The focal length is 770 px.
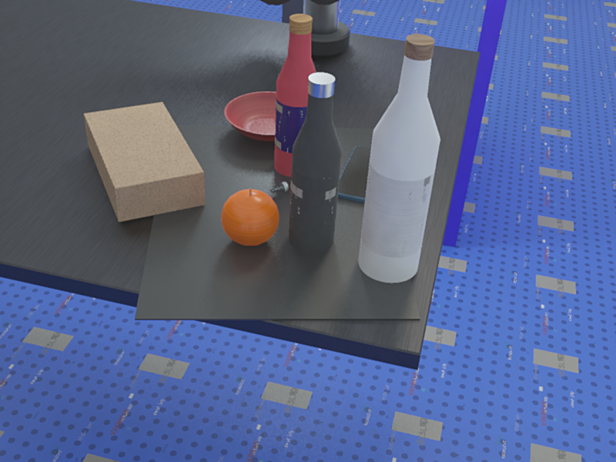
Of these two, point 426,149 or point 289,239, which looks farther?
point 289,239

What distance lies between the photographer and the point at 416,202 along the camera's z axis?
2.889 ft

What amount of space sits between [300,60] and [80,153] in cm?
37.3

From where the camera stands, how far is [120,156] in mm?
1049

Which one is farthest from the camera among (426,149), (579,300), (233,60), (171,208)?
(579,300)

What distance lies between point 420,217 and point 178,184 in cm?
33.3

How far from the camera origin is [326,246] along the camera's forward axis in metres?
0.988

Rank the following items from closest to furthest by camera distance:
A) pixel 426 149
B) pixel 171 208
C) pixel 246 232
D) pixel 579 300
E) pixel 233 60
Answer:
pixel 426 149 → pixel 246 232 → pixel 171 208 → pixel 233 60 → pixel 579 300

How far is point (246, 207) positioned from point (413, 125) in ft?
0.792

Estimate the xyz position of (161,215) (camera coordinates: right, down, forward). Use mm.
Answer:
(-198, -20, 1036)

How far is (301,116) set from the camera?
3.514 ft

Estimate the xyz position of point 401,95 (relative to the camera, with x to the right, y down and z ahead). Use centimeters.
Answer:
(10.1, -14.6, 82.7)

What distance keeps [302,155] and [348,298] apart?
0.588 feet

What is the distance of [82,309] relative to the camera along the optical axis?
2014 millimetres

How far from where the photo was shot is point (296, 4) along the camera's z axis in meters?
2.693

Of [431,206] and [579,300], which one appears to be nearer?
[431,206]

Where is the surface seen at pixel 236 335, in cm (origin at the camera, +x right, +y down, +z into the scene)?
(-18.3, 26.8, 196.8)

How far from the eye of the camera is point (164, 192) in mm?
1021

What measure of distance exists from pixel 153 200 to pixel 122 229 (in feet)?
0.181

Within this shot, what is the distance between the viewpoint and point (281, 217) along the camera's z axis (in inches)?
41.22

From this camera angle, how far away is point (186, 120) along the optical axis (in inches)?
49.42

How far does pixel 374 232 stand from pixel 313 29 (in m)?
0.689

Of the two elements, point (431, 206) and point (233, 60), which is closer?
point (431, 206)
